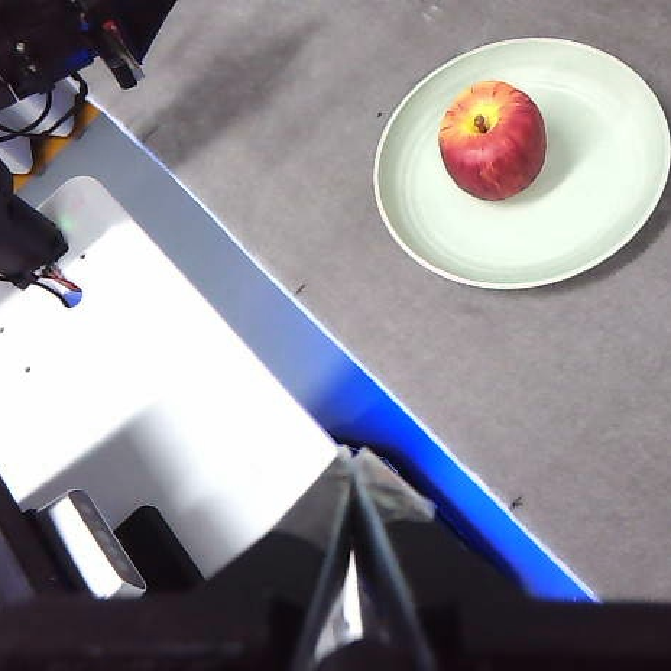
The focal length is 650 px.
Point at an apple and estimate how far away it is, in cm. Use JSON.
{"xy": [493, 139], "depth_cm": 40.9}
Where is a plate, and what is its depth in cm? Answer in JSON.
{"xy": [589, 188], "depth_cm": 45.6}
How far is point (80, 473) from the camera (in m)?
0.487
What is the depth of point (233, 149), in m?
0.555
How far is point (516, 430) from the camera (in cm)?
42.0
